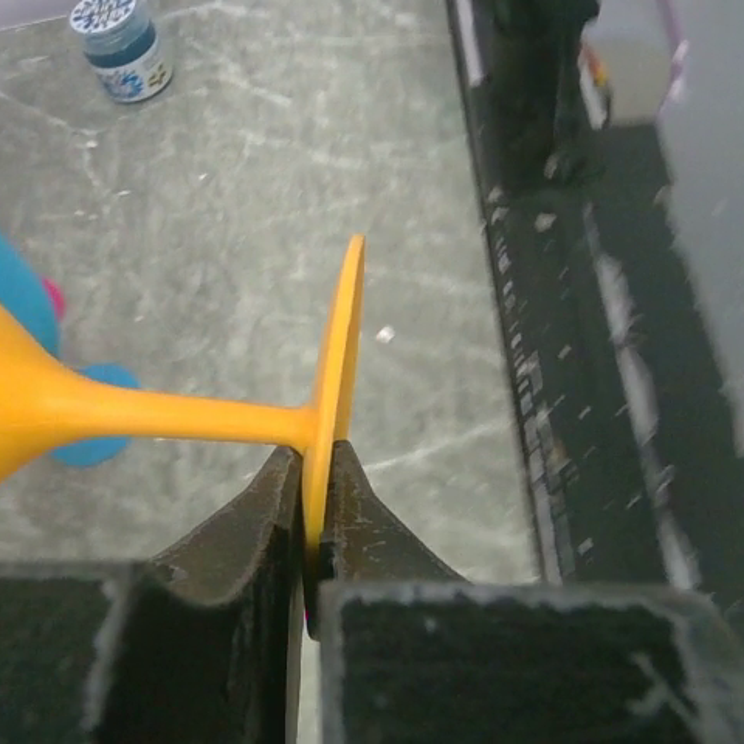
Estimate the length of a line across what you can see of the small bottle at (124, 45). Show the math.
Actual span: about 6.1 cm
Opposite edges: (88, 60), (156, 32)
Span in the image = sqrt((156 - 88)^2 + (60 - 32)^2) = 74 px
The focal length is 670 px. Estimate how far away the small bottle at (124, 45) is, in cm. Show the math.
Distance from the camera = focal length * actual span / span in the image = 670 * 6.1 / 74 = 55.2 cm
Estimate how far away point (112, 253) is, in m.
0.515
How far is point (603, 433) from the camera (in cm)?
38.1
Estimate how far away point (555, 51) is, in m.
0.427
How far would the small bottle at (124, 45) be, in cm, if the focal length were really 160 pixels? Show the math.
Distance from the camera = focal length * actual span / span in the image = 160 * 6.1 / 74 = 13.2 cm
